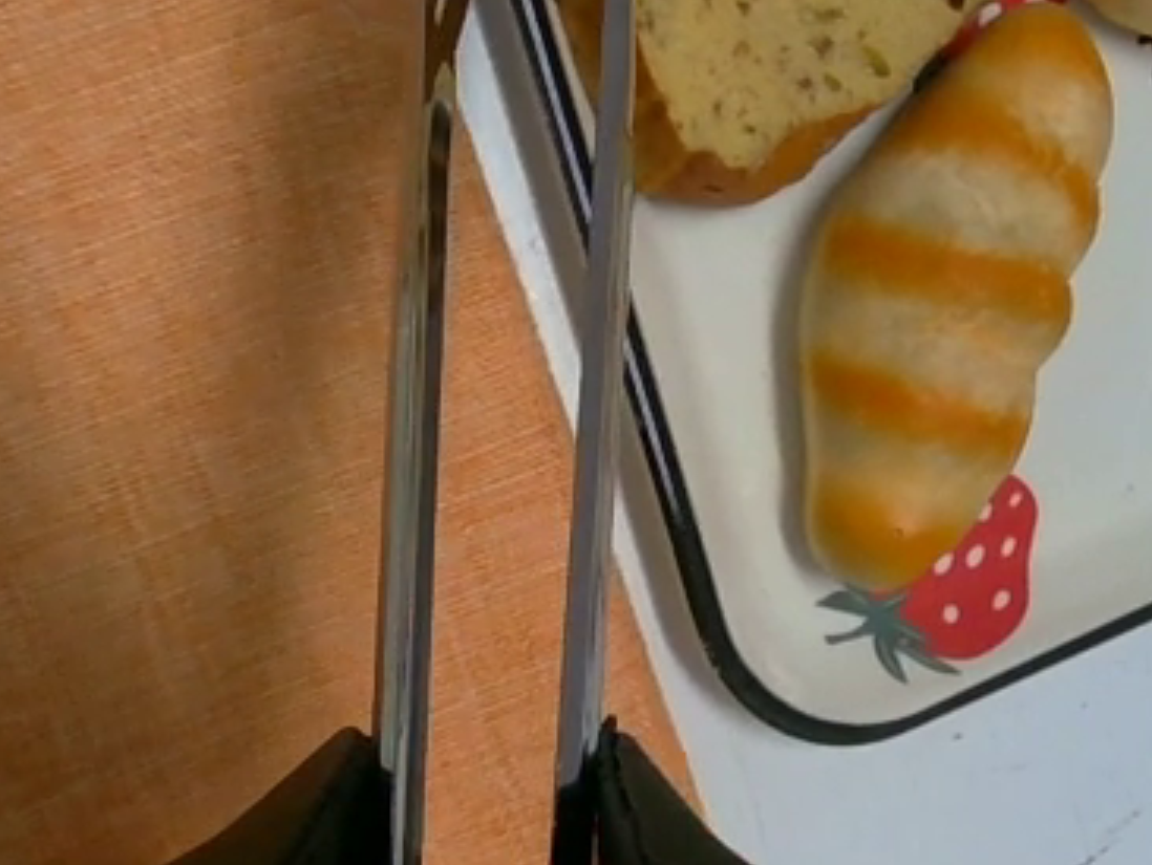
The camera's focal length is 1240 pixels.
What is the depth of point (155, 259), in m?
0.233
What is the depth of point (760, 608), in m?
0.292
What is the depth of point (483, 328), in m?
0.249
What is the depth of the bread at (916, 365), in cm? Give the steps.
True size ≈ 12.8 cm
Edges: (854, 582), (1020, 8)
Apparent size = √((1020 − 854)² + (582 − 8)²) = 598 px
Distance from the camera = focal length × true size / apparent size = 1240 × 12.8 / 598 = 26.5 cm
